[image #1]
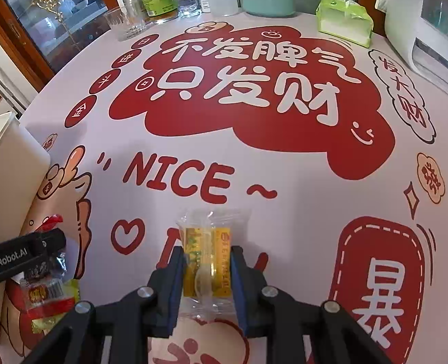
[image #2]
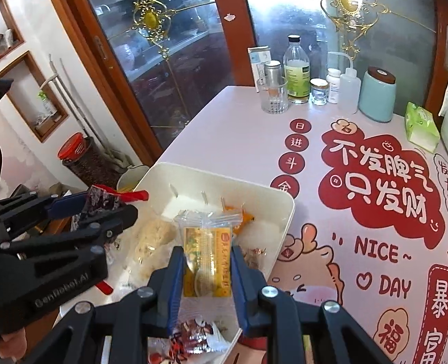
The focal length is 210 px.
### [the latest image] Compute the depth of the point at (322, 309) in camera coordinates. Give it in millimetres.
Approximately 64 millimeters.

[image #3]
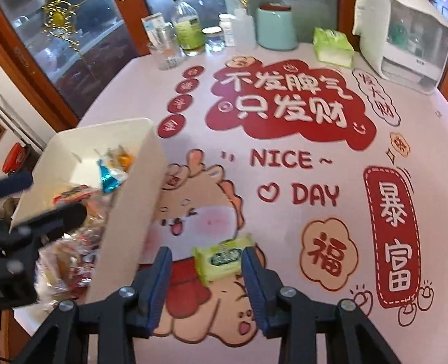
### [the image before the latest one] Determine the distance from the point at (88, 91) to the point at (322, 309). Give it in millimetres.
I get 1361 millimeters.

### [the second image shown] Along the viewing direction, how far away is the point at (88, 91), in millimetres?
About 963 millimeters from the camera.

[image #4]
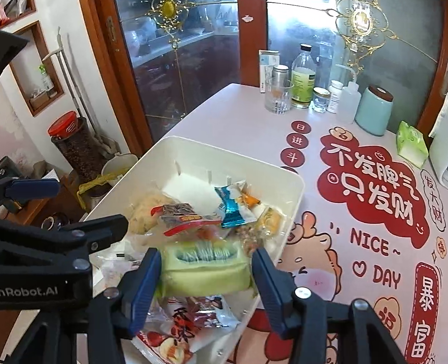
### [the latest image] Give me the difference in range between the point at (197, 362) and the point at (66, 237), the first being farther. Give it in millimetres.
Around 105 millimeters, I think.

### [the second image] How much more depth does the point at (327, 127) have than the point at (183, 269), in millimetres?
The point at (327, 127) sits 353 millimeters further back.

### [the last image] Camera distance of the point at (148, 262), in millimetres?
That's 93 millimeters.

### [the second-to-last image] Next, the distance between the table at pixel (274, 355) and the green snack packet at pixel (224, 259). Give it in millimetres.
Approximately 129 millimeters.

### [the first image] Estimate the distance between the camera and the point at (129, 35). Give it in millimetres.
About 345 millimeters from the camera.

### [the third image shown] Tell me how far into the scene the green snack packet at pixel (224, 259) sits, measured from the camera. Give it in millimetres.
Somewhere near 214 millimeters.

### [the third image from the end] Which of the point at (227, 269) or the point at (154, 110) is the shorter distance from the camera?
the point at (227, 269)

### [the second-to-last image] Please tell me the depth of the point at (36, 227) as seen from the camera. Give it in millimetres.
About 67 millimeters.

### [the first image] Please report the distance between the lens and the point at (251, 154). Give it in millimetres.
About 158 millimeters.

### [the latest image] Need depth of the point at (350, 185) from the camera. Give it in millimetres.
Somewhere near 373 millimeters.

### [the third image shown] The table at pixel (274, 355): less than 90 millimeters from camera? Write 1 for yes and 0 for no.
0

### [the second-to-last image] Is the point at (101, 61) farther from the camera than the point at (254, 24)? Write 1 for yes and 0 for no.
1

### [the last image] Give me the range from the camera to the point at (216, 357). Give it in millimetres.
Somewhere near 189 millimeters.

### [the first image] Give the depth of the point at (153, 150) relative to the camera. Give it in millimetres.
Roughly 171 millimeters from the viewpoint.

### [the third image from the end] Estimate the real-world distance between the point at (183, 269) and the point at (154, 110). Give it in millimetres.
Close to 1072 millimeters.

